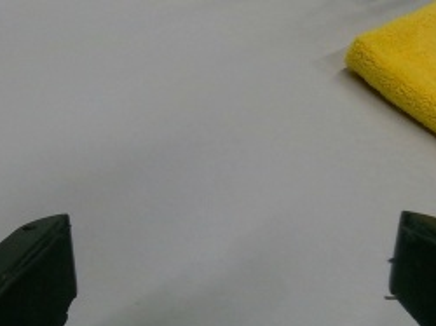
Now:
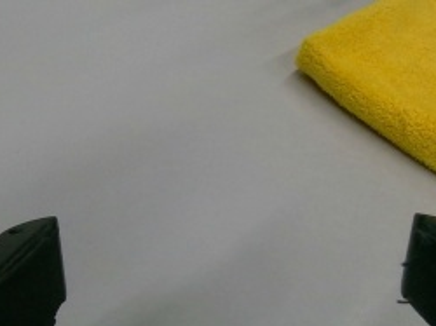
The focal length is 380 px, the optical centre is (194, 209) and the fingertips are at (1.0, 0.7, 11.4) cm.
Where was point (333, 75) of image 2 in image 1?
[383, 71]
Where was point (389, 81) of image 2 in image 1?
[434, 78]
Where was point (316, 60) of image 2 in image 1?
[366, 57]
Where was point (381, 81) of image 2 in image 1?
[426, 78]
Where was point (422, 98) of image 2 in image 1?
out of view
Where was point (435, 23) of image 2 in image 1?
out of view
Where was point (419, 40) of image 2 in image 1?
out of view
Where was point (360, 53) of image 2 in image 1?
[405, 53]
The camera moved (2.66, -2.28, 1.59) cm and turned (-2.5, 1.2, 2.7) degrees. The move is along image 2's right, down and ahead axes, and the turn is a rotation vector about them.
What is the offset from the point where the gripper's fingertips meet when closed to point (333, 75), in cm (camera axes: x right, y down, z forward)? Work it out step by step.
Match in image 1: (383, 71)
Lens distortion: small
With the camera's turn undone = (383, 71) rotated by (2.5, -1.2, -2.7) degrees = (369, 45)
Disparity in x = 369 - 333 = 36 px
Pixels from centre = 369 - 194 = 175 px
Depth = (focal length * move right - pixels from centre * move ahead) / disparity = (380 * 2.66 - 175 * 1.59) / 36 = (1010.8 - 278.25) / 36 = 732.55 / 36 = 20.3 cm
Right of the camera = (x - centre x) * depth / focal length = (333 - 194) * 20.3 / 380 = 7.4 cm
Down from the camera = (y - centre y) * depth / focal length = (75 - 209) * 20.3 / 380 = -7.2 cm
From the fingertips = (right, down, depth) - fingertips = (7.4, -7.2, 20.3) - (1.0, 0.7, 11.4) = (6.4, -7.9, 8.9) cm
Is that point where the fingertips would close? no
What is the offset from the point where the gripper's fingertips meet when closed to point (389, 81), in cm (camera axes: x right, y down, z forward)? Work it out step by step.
Match in image 1: (434, 78)
Lens distortion: small
With the camera's turn undone = (434, 78) rotated by (2.5, -1.2, -2.7) degrees = (420, 50)
Disparity in x = 420 - 389 = 31 px
Pixels from centre = 420 - 194 = 226 px
Depth = (focal length * move right - pixels from centre * move ahead) / disparity = (380 * 2.66 - 226 * 1.59) / 31 = (1010.8 - 359.34) / 31 = 651.46 / 31 = 21.0 cm
Right of the camera: about 10.9 cm
Down from the camera: about -7.2 cm
From the fingertips = (right, down, depth) - fingertips = (10.9, -7.2, 21.0) - (1.0, 0.7, 11.4) = (9.9, -7.9, 9.6) cm
Is that point where the fingertips would close? no
